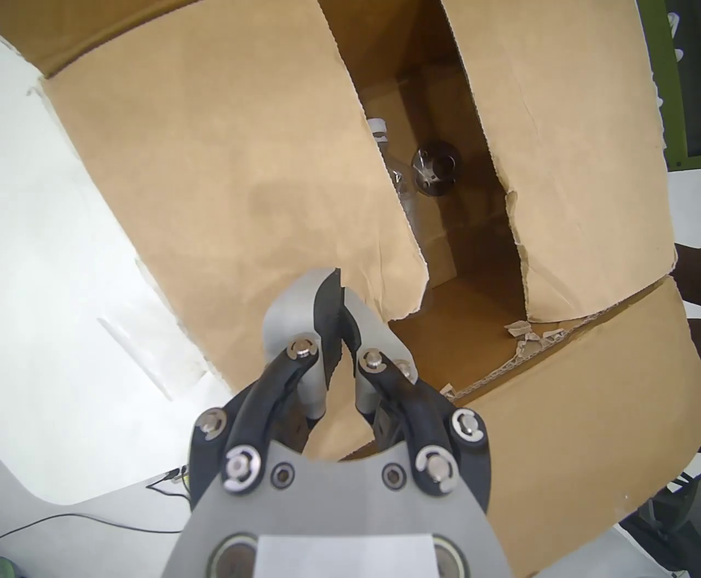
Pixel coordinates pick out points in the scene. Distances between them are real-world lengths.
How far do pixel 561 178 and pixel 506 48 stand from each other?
7.6cm

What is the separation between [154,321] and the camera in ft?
0.884

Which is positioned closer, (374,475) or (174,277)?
(374,475)

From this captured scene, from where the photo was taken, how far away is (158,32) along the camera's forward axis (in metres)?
0.095

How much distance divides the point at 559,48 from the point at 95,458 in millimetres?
558

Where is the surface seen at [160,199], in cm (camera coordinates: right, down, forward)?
(-7.8, -4.0, 10.9)

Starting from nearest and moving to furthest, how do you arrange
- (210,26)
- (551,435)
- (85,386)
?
(210,26), (551,435), (85,386)

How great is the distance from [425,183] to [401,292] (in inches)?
7.92

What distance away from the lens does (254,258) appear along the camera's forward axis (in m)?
0.120

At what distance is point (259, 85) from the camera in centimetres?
10.6

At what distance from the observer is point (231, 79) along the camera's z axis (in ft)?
0.341

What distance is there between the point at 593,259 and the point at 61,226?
444 mm

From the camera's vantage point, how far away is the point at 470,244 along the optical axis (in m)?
0.310

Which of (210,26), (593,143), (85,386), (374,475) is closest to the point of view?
(374,475)

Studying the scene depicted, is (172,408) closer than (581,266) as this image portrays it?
No

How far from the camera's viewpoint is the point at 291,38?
0.104 m

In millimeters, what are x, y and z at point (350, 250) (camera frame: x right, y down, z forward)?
(5, -20, 127)

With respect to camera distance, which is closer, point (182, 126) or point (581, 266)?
point (182, 126)

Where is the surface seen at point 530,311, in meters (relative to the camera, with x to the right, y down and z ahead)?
(0.130, 0.013, 0.176)

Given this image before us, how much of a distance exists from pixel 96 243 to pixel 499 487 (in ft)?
1.292

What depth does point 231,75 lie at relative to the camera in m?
0.104

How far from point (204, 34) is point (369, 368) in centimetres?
14.6

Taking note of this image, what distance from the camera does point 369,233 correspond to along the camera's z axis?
0.127 meters
